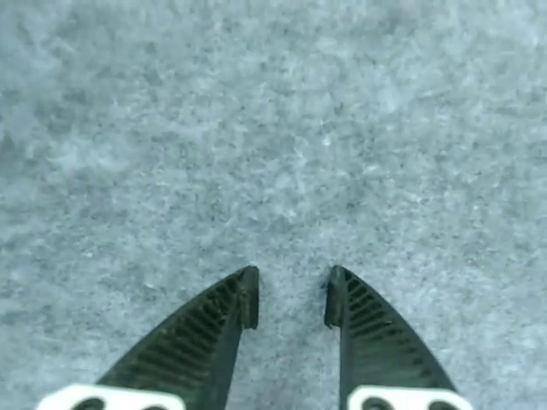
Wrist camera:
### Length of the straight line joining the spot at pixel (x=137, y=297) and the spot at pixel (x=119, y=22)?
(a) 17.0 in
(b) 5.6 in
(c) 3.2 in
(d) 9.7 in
c

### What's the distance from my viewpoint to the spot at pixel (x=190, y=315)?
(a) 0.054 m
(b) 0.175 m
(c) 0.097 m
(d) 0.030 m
c

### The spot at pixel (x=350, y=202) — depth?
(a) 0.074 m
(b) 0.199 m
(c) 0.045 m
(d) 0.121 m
d

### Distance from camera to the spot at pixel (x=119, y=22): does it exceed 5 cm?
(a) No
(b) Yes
b

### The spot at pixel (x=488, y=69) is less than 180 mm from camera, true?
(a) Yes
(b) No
a

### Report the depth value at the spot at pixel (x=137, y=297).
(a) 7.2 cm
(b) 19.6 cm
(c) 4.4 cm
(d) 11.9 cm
d

